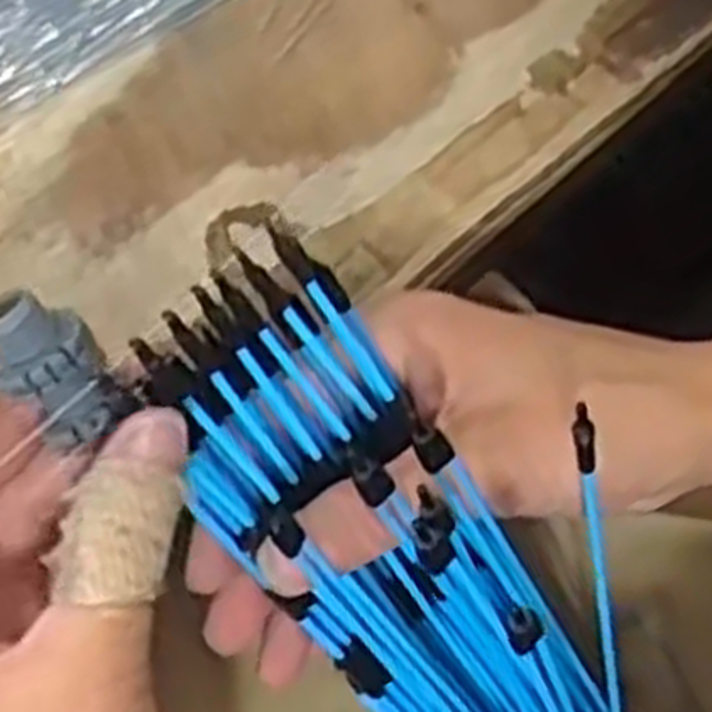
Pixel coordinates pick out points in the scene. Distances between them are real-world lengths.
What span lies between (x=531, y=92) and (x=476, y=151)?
0.026 meters

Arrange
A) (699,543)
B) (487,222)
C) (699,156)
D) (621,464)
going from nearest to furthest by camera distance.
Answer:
(621,464) → (487,222) → (699,543) → (699,156)

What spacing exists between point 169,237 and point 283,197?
36 millimetres

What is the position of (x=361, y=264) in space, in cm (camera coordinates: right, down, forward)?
(0.1, -2.6, 37.5)

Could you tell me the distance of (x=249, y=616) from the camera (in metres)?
0.322

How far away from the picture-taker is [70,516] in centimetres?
27.1

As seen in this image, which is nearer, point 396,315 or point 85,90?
point 396,315

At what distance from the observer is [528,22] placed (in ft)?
1.315

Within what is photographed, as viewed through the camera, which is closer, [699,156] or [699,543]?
[699,543]

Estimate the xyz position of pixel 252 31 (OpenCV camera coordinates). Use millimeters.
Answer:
(-32, -100, 401)

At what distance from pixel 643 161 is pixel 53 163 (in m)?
0.751

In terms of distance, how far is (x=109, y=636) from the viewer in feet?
0.856

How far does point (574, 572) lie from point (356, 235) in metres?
0.148

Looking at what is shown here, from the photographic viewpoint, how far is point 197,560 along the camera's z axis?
0.318m

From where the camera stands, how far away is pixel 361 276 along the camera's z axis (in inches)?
14.74

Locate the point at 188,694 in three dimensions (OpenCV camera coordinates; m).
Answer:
(-0.052, 0.106, 0.397)

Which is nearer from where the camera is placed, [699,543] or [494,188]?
[494,188]

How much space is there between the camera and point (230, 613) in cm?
32.2

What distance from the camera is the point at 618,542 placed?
44.4 centimetres

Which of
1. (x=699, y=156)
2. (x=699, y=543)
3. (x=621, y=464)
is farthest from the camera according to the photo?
(x=699, y=156)

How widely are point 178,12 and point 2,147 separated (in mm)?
68

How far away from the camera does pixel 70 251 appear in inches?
14.89

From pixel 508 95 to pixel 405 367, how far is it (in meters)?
0.112
